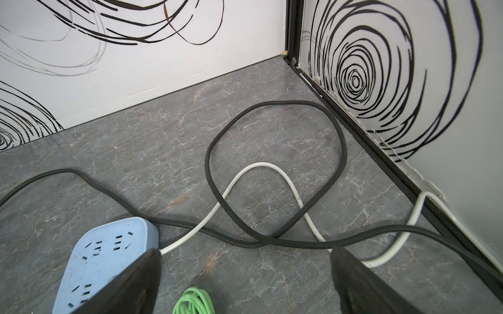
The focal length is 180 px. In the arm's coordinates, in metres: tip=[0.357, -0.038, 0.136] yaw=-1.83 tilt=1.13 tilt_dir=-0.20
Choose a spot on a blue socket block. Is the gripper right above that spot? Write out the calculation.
Blue socket block: pixel (109, 250)
Going straight down, the gripper lands at: (260, 281)
Error right in the picture ≈ -0.177 m
Error up in the picture ≈ 0.028 m
Picture right, in the arm's axes = (cos(yaw), sin(yaw)) = (cos(-1.83), sin(-1.83)) = (-0.256, -0.967)
Picture up, in the arm's axes = (-sin(yaw), cos(yaw)) = (0.967, -0.256)
Move = error right · picture right + error up · picture up = -0.177 · (-0.256, -0.967) + 0.028 · (0.967, -0.256) = (0.072, 0.164) m
Target = tip + move = (0.357, -0.038) + (0.072, 0.164) = (0.429, 0.126) m
Length of the move = √(0.072² + 0.164²) = 0.179 m
Lined up (within 0.02 m)? 0.179 ≥ 0.02, so no
